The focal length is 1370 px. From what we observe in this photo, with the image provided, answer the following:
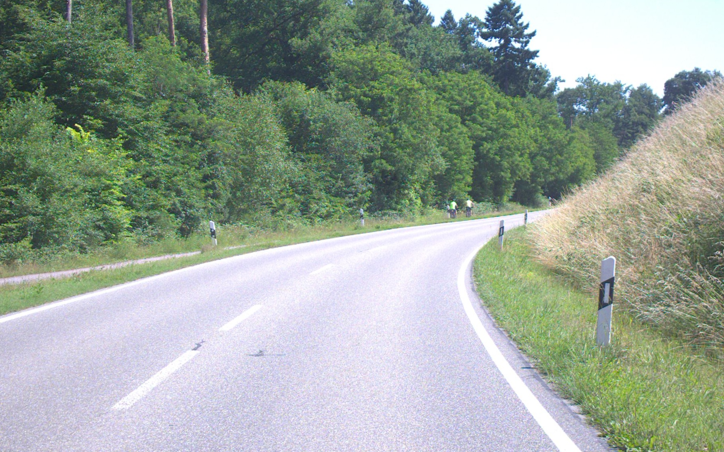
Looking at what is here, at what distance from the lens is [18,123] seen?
1783 inches

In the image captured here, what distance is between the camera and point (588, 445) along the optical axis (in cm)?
873

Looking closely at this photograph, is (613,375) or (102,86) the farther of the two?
(102,86)

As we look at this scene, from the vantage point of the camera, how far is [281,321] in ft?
57.6

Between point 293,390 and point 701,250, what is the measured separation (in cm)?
992

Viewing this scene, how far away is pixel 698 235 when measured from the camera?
19535mm

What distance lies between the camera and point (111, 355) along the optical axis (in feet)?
44.4

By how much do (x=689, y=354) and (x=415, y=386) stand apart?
3.69 metres

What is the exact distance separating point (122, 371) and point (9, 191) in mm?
32512

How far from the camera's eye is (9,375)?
472 inches

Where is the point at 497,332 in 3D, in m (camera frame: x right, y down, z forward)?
(1.58, 1.24, 15.97)

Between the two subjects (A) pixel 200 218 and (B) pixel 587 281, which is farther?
(A) pixel 200 218

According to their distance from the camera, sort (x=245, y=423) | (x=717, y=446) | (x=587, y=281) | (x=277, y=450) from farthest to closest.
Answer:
(x=587, y=281) → (x=245, y=423) → (x=277, y=450) → (x=717, y=446)

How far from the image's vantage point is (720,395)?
9.92 meters

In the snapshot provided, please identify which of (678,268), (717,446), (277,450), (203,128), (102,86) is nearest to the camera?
(717,446)

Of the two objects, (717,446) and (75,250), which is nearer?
(717,446)

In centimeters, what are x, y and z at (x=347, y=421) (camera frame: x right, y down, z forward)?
(-10, 135, 952)

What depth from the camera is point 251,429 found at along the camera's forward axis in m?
9.27

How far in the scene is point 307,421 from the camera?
949cm

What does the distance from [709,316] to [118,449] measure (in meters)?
7.94

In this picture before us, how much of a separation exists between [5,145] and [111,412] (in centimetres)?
3692

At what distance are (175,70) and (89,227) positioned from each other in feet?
46.3

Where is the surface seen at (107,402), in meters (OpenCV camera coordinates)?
(-1.92, 1.33, 10.36)
